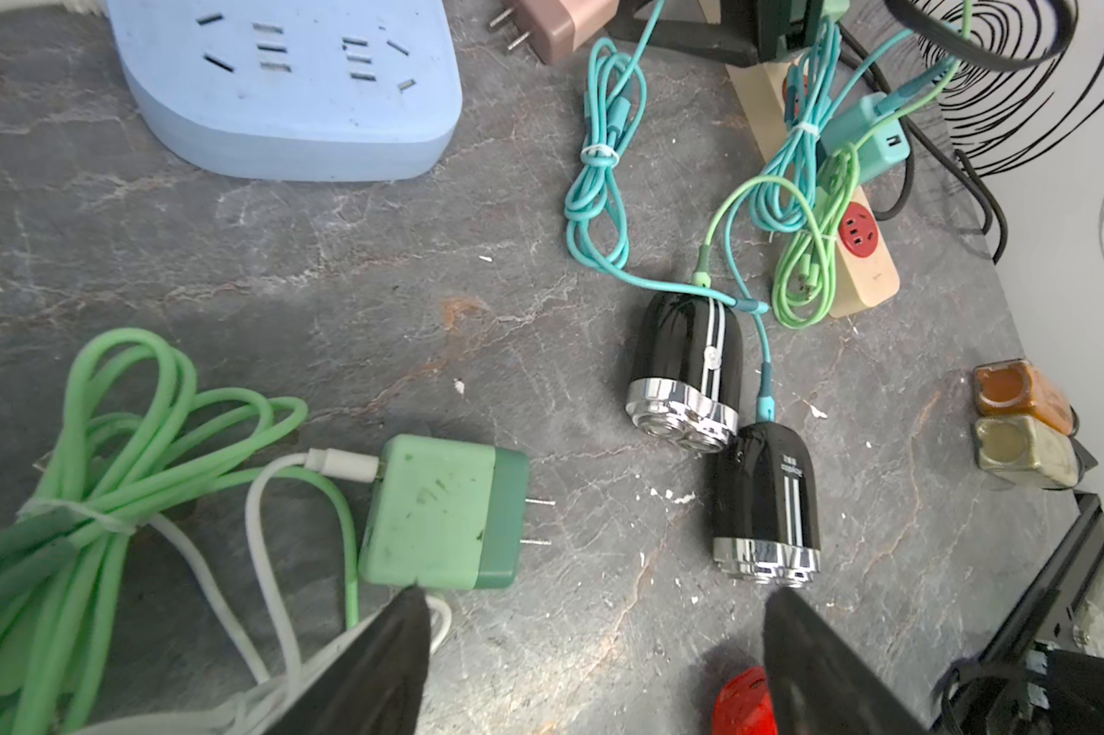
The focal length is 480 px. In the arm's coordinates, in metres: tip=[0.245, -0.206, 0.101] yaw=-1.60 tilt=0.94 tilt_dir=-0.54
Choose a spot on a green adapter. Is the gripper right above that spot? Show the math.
Green adapter: pixel (443, 524)
Going straight down, the gripper lands at: (478, 564)
Offset right in the picture ≈ -0.011 m
Offset up in the picture ≈ 0.011 m
Picture right, in the arm's axes = (cos(yaw), sin(yaw)) = (cos(-1.60), sin(-1.60)) = (-0.029, -1.000)
Picture up, in the arm's axes = (-sin(yaw), cos(yaw)) = (1.000, -0.029)
Move = offset right × picture right + offset up × picture up = -0.011 × (-0.029, -1.000) + 0.011 × (1.000, -0.029) = (0.011, 0.011) m
Target = tip + move = (0.245, -0.206) + (0.011, 0.011) = (0.256, -0.195) m
Distance to move = √(0.011² + 0.011²) = 0.016 m
Lined up (within 0.02 m)? 0.016 < 0.02, so yes
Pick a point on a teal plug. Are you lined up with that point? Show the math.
Teal plug: pixel (879, 142)
Going straight down, the gripper lands at: (478, 564)
Offset right in the picture ≈ 0.203 m
Offset up in the picture ≈ 0.199 m
Picture right, in the arm's axes = (cos(yaw), sin(yaw)) = (cos(-1.60), sin(-1.60)) = (-0.029, -1.000)
Picture up, in the arm's axes = (-sin(yaw), cos(yaw)) = (1.000, -0.029)
Move = offset right × picture right + offset up × picture up = 0.203 × (-0.029, -1.000) + 0.199 × (1.000, -0.029) = (0.193, -0.209) m
Target = tip + move = (0.245, -0.206) + (0.193, -0.209) = (0.438, -0.415) m
Distance to move = √(0.193² + (-0.209)²) = 0.284 m
Lined up (within 0.02 m)? 0.284 ≥ 0.02, so no
